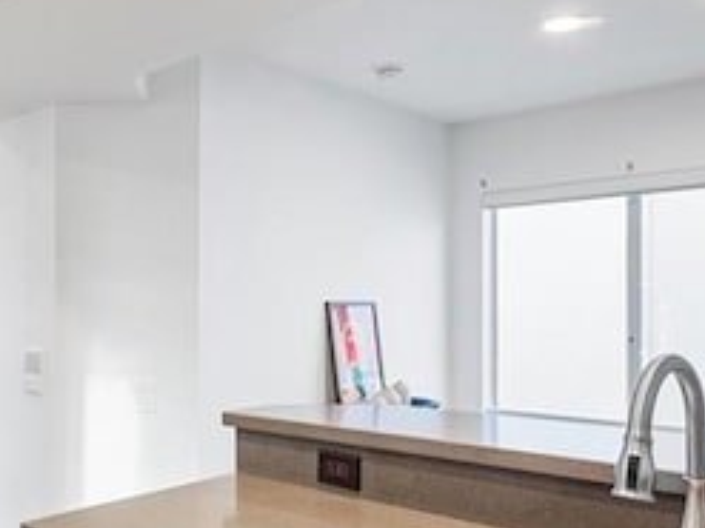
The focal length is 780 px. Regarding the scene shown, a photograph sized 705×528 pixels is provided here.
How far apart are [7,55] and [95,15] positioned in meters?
0.50

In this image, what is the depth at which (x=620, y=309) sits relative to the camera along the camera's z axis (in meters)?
4.60

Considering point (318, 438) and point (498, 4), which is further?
point (498, 4)

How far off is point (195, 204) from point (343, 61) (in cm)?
109

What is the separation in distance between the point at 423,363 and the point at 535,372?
679 millimetres

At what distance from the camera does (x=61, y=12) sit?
221cm

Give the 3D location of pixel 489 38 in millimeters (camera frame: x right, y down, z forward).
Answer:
(559, -955, 3561)

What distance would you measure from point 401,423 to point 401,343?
251cm

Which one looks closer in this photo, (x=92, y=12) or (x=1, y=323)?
(x=92, y=12)

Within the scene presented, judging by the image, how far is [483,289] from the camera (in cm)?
491

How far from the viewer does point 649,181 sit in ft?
14.6

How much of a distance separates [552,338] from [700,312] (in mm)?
780

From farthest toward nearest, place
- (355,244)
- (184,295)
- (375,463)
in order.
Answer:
(355,244) → (184,295) → (375,463)

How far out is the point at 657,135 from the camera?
4.45 m

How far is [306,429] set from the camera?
1923 millimetres

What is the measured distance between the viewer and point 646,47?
149 inches

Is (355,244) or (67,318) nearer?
(67,318)

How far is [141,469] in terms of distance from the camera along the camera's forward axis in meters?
3.02

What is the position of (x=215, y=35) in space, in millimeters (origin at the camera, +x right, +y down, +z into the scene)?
(-441, -705, 2464)

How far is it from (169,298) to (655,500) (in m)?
2.08

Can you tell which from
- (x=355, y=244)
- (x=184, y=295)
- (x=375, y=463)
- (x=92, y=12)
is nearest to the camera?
(x=375, y=463)

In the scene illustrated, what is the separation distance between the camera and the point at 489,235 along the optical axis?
4952 mm

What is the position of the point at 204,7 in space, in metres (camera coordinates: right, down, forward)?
(-0.43, -0.72, 2.23)
